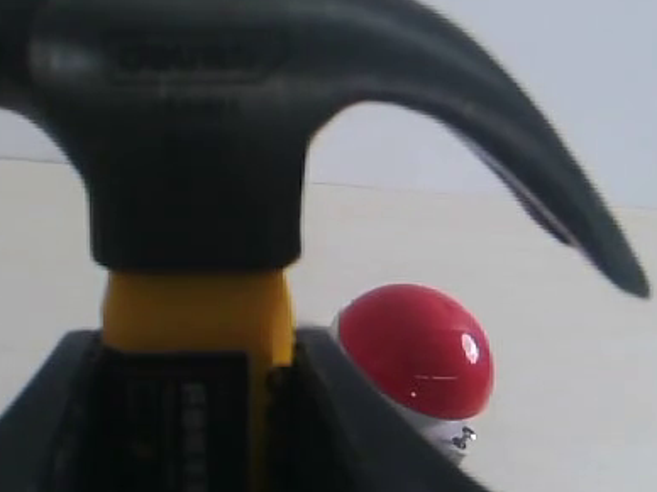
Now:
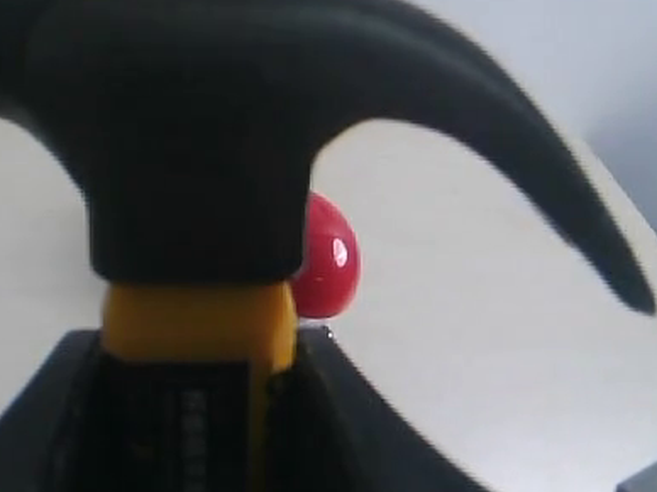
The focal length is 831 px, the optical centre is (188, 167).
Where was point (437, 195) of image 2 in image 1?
[553, 284]
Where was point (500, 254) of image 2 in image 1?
[632, 339]
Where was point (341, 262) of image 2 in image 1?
[472, 359]
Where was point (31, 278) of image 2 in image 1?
hidden
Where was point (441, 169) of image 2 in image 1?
[551, 258]
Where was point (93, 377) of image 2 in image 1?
on the gripper
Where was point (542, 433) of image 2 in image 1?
out of view
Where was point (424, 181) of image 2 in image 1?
[536, 271]
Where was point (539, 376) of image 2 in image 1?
out of view
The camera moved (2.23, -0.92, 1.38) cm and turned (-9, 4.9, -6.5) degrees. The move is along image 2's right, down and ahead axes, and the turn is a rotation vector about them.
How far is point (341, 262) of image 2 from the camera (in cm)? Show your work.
Same point in image 1: (472, 359)
Lens distortion: small
Without the rotation = (472, 359) rotated by (9, -4.9, 6.5) degrees = (374, 248)
Parallax in x = 374 − 341 = 33 px
Pixels from centre = 374 − 188 = 186 px
Depth = (focal length × move right − pixels from centre × move ahead) / parallax = (831 × 2.23 − 186 × 1.38) / 33 = (1853.13 − 256.68) / 33 = 1596.45 / 33 = 48.4 cm
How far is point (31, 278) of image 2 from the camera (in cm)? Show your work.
Same point in image 1: hidden, so can't triangulate
Depth ≈ 44.4 cm
